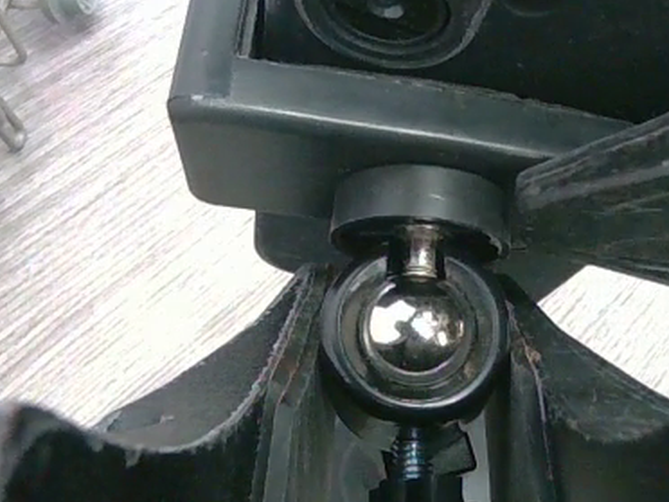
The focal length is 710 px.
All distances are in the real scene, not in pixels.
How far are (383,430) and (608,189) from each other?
0.047 m

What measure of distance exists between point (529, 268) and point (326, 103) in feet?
0.194

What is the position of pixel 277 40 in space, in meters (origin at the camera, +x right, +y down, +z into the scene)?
(-0.008, -0.029, 0.096)

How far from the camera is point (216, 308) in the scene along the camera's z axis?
284 mm

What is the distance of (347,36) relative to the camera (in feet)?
0.299

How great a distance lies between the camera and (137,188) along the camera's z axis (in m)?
0.306

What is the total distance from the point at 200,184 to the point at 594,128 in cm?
5.8

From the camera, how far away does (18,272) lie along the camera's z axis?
0.952 feet

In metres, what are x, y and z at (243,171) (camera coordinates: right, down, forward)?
(-0.013, -0.011, 0.103)

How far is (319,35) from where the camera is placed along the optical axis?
9.1 cm

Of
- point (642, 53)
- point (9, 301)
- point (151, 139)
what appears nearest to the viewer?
point (642, 53)

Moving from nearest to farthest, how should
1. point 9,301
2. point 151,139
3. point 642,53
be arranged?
1. point 642,53
2. point 9,301
3. point 151,139

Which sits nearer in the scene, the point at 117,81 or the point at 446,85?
the point at 446,85

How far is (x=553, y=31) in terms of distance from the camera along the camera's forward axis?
8.4cm

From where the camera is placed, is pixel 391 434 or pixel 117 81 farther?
pixel 117 81

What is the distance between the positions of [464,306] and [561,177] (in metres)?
0.024

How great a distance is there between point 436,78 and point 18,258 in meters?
0.241

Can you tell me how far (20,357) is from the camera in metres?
0.276

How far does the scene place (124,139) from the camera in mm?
315

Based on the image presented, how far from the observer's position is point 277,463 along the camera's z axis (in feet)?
0.280

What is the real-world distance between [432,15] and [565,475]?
55mm

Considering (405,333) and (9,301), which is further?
(9,301)

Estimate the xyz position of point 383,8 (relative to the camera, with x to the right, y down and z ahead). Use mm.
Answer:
(6, -31, 87)
